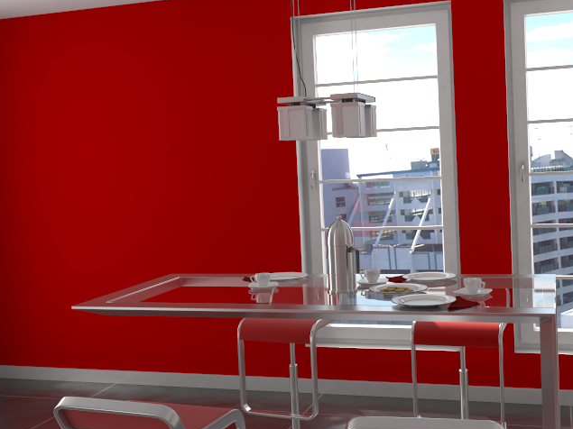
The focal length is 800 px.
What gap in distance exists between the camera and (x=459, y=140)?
474cm

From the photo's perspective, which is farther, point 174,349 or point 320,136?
point 174,349

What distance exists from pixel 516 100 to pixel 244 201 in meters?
1.81

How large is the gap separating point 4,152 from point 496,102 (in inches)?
136

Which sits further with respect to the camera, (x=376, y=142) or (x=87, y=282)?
(x=87, y=282)

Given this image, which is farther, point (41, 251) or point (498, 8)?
point (41, 251)

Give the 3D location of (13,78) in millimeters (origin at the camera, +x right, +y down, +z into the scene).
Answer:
(-1947, -968, 5709)

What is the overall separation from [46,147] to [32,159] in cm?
15

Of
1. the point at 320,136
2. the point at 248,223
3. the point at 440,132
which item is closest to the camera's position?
the point at 320,136

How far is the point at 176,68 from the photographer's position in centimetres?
530

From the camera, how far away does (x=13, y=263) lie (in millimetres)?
5832

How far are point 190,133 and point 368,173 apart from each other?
1209mm

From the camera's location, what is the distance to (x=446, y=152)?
4881 mm

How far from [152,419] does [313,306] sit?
0.73m

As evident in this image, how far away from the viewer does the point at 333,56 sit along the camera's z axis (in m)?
5.08

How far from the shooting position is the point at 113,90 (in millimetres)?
5458

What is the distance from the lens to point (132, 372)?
556 centimetres

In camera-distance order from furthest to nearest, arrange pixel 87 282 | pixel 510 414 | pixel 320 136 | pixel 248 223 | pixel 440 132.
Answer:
1. pixel 87 282
2. pixel 248 223
3. pixel 440 132
4. pixel 510 414
5. pixel 320 136

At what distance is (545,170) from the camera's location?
472 centimetres

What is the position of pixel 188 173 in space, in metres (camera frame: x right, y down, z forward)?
(-0.65, -0.27, 5.33)

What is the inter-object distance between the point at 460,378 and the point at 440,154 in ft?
5.36

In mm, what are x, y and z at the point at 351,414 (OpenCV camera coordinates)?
(380, 1169, 4697)

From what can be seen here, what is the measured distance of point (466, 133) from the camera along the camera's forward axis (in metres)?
4.73
